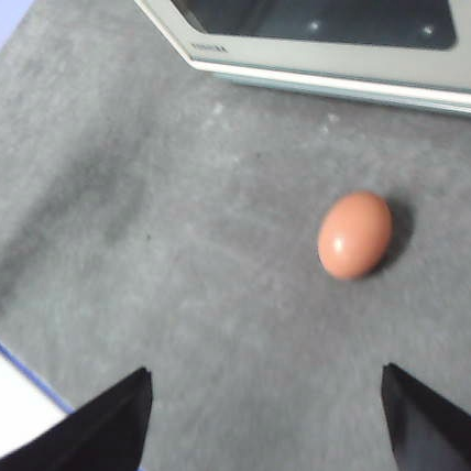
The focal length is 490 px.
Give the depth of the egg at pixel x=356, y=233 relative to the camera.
0.305 metres

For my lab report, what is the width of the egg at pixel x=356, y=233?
0.045 metres

